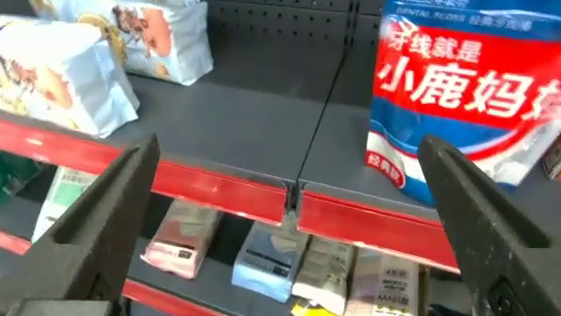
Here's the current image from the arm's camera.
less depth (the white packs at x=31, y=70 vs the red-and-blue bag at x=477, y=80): The red-and-blue bag
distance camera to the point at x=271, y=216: 334mm
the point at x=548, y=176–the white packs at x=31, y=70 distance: 491mm
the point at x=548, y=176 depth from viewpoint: 329mm
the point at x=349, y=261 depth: 681mm
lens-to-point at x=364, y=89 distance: 442mm
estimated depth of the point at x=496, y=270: 88mm
